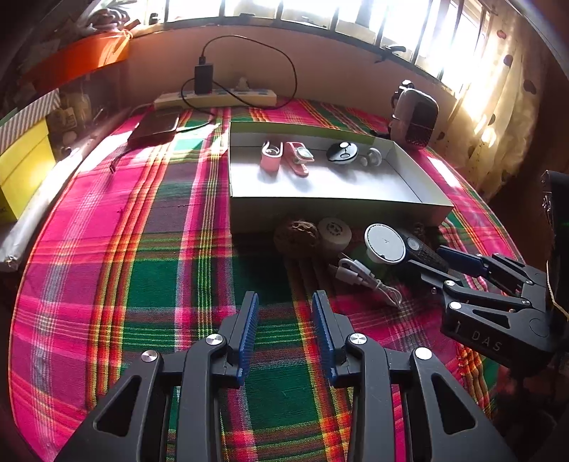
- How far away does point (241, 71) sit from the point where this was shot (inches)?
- Point (241, 71) sits about 16.2 in away.
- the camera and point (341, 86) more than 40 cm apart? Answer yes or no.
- yes
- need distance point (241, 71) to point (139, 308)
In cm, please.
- Roughly 54.6 cm.
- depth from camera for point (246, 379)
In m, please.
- 0.102 m, roughly.
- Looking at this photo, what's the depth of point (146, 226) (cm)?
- Approximately 15.5 cm.
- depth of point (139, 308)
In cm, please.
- 11.4 cm.
